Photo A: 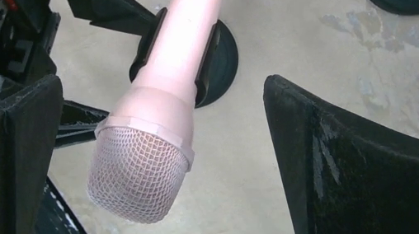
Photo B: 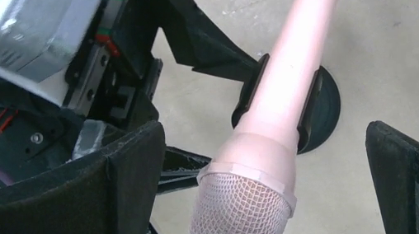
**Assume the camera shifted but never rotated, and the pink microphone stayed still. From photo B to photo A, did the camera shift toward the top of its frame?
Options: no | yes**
no

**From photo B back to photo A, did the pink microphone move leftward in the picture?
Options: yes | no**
yes

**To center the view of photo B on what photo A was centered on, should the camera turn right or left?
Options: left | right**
right

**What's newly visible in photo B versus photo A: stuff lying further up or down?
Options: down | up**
up

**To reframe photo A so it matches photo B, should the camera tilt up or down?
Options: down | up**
up

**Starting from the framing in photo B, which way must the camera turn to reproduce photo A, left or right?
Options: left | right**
right

